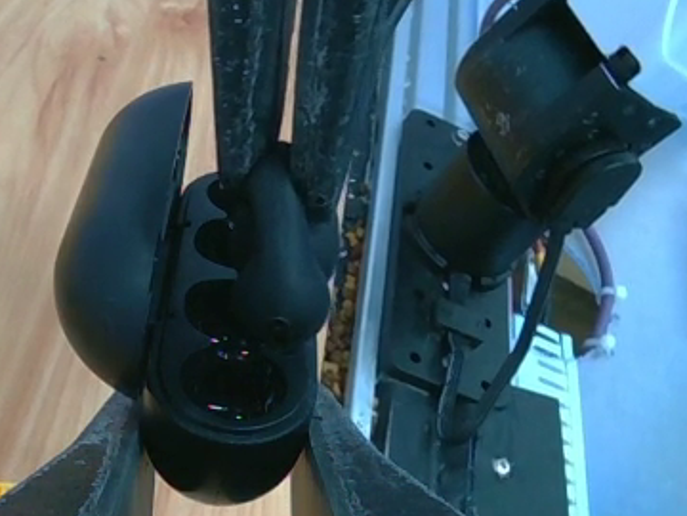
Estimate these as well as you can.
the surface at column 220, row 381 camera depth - 10.9 cm
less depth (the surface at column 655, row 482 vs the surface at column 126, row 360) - the surface at column 126, row 360
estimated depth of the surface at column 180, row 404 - 10.4 cm
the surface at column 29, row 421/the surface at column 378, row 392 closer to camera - the surface at column 29, row 421
